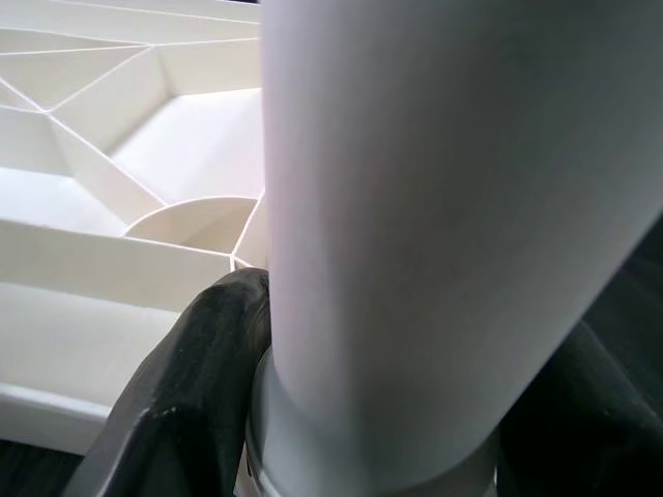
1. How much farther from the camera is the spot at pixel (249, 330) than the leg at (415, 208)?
2.0cm behind.
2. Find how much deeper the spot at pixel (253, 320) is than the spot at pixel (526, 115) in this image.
Just about 2.7cm.
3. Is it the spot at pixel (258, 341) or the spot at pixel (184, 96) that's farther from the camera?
My answer is the spot at pixel (184, 96).
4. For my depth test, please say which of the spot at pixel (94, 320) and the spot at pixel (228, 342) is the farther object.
The spot at pixel (94, 320).
